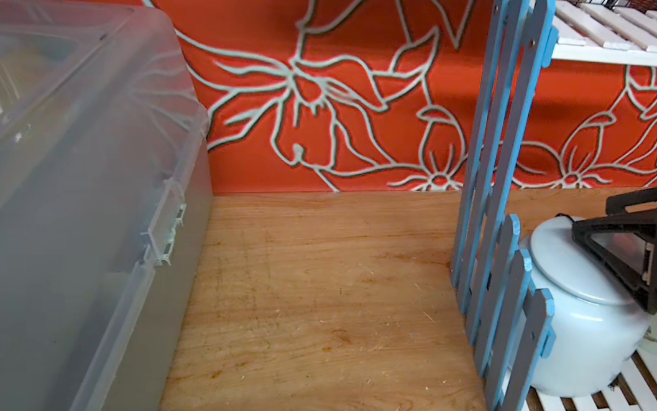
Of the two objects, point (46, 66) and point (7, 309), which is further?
point (46, 66)

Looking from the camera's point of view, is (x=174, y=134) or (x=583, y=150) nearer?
(x=174, y=134)

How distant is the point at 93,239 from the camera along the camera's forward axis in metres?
0.310

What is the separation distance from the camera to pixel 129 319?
298mm

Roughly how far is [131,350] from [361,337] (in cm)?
19.1

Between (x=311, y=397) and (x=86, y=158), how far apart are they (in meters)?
0.229

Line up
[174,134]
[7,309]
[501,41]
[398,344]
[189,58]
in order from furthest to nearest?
[189,58] → [174,134] → [398,344] → [501,41] → [7,309]

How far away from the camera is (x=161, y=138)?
42.1 cm

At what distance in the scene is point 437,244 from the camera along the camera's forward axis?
51.3 cm

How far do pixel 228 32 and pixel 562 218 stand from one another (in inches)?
16.05

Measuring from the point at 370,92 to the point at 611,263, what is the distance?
37.0 cm

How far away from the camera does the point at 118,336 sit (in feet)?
0.938

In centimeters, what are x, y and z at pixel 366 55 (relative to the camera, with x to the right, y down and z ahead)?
(5.2, -17.0, 53.9)

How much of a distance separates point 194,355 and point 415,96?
1.271 ft

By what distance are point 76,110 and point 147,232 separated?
3.18 inches

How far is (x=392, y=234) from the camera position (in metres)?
0.531

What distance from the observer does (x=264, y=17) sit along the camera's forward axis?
52.1 centimetres

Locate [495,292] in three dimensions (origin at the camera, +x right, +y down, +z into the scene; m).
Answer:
(0.134, 0.065, 0.312)

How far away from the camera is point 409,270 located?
479 mm

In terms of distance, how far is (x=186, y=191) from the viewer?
1.462ft

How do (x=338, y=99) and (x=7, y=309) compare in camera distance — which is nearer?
(x=7, y=309)

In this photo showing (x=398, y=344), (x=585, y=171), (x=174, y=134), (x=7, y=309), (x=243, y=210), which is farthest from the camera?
(x=585, y=171)

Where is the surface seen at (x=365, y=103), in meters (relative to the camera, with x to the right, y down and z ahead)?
(0.054, -0.123, 0.569)
